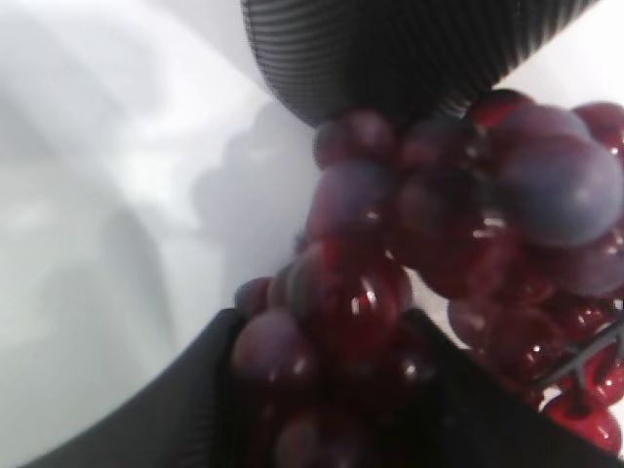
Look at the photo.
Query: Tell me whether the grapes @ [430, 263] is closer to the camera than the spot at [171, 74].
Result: Yes
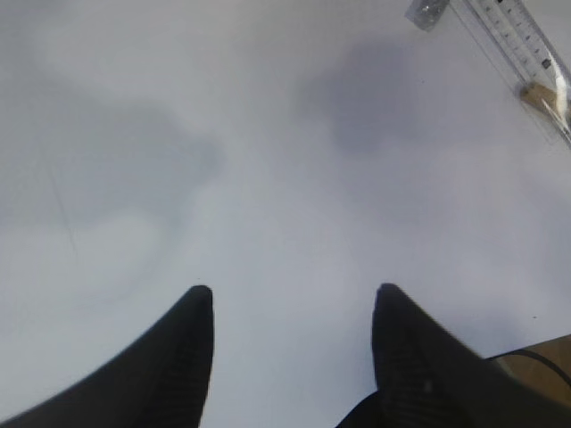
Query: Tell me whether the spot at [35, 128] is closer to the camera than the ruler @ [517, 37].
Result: Yes
